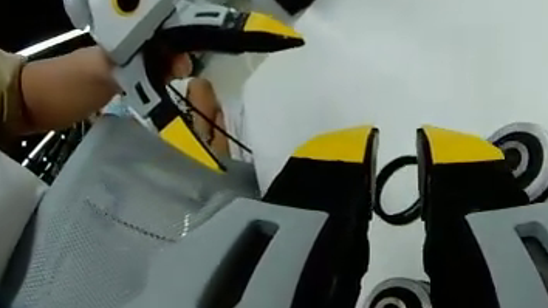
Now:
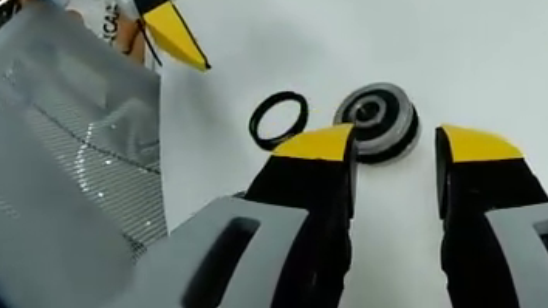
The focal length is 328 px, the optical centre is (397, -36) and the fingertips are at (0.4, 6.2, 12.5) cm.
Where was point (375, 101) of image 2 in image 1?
[514, 147]
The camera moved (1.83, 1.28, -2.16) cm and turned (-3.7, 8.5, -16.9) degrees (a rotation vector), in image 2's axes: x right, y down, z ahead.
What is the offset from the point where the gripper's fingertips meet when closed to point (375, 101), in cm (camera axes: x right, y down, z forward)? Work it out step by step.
In image 1: (514, 147)
Lens distortion: too large to triangulate
Estimated depth ~ 15.4 cm
Right of the camera ~ -1.1 cm
Down from the camera ~ 6.8 cm
Offset = (right, down, depth) - fingertips = (-1.1, 6.8, 15.4) - (0.4, 6.2, 12.5) = (-1.5, 0.6, 2.9) cm
Is that point where the fingertips would close? no
